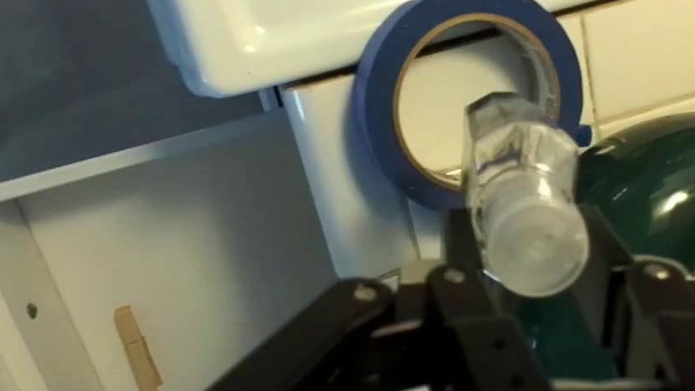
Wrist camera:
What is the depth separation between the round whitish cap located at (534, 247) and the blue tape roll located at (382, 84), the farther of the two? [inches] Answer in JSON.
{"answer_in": 4.7}
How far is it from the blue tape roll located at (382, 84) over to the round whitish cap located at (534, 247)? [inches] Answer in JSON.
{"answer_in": 5.4}
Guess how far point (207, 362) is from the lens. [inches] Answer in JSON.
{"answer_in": 20.2}
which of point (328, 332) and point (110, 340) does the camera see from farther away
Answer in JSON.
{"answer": "point (110, 340)"}
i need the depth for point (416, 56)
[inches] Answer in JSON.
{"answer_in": 11.4}
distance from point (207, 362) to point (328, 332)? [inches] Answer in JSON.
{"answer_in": 17.0}
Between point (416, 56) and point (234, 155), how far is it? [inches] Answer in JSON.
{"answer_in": 8.5}
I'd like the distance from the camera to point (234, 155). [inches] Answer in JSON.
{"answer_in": 18.4}
